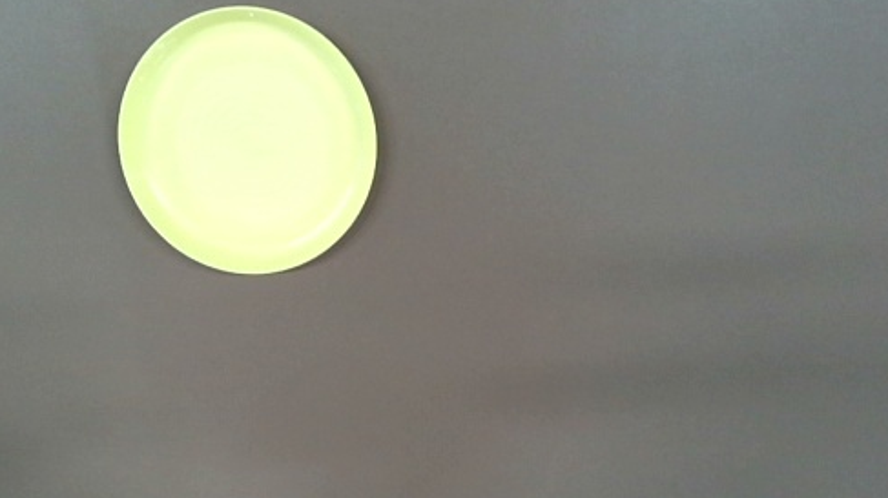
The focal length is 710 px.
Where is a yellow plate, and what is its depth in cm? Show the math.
Location: (247, 121)
Endpoints: (247, 8), (247, 272)
Size in the image = 272 − 8 = 264 px
True size ≈ 18.5 cm
Distance from the camera = focal length × true size / size in the image = 710 × 18.5 / 264 = 49.8 cm
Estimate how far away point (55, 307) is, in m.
0.563
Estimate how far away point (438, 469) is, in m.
0.614
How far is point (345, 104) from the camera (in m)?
0.503
